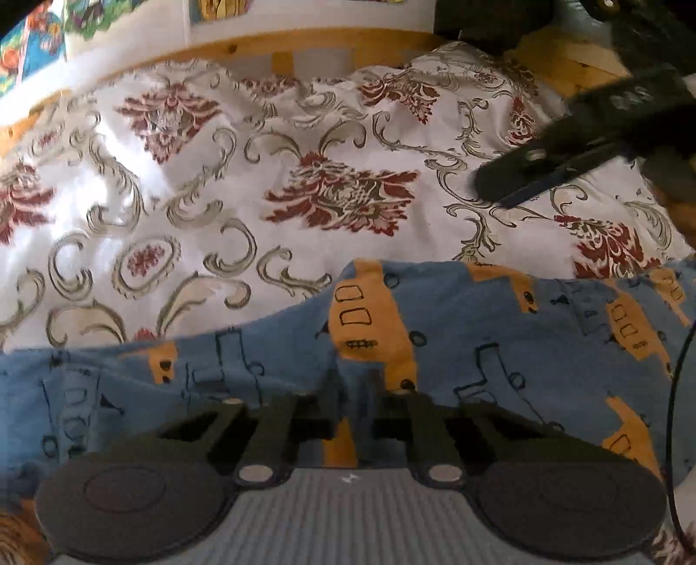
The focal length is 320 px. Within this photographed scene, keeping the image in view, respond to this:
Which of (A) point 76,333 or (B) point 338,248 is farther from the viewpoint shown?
(B) point 338,248

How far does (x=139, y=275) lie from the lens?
0.694ft

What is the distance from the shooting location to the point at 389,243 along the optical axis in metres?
0.25

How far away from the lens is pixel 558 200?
1.030 feet

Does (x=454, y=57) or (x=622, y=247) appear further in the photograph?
(x=454, y=57)

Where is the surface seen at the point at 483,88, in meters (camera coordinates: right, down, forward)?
(0.231, -0.376, 0.439)

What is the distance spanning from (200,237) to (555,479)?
0.944ft

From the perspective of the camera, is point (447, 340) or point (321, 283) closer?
point (447, 340)

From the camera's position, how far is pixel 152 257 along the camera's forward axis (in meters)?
0.23

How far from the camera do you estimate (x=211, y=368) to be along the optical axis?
0.15m

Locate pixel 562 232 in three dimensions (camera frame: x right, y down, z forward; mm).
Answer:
(197, -65, 250)

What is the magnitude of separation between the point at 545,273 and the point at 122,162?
17.56 inches

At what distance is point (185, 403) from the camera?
0.455 ft

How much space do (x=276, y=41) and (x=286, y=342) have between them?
69.5 cm

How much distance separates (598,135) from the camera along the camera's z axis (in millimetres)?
104

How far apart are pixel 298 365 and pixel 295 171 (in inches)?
11.11

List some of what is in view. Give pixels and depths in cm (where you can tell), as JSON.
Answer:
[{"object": "thin black cable", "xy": [668, 421]}, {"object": "floral bedspread", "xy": [218, 196], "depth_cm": 30.9}, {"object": "blue pants", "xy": [479, 339], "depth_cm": 16.6}]

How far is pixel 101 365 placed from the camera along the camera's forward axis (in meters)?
0.14
